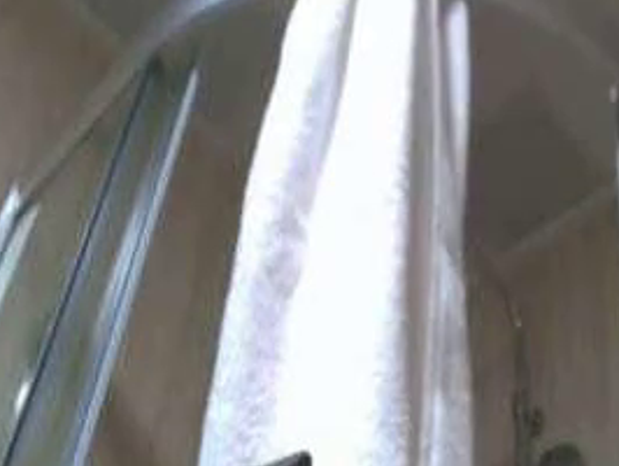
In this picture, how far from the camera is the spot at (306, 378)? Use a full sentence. In this image, the depth of the spot at (306, 378) is roughly 0.468 m.
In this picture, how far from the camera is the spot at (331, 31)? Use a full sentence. In this image, the depth of the spot at (331, 31) is roughly 0.681 m.
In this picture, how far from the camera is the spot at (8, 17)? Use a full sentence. In this image, the depth of the spot at (8, 17) is roughly 1.394 m.
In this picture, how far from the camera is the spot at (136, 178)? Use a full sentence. In this image, the depth of the spot at (136, 178) is roughly 0.916 m.
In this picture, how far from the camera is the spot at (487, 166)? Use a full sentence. In this image, the depth of the spot at (487, 166) is roughly 1.520 m.
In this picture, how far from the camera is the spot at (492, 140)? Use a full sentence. In this image, the depth of the spot at (492, 140) is roughly 1.479 m.
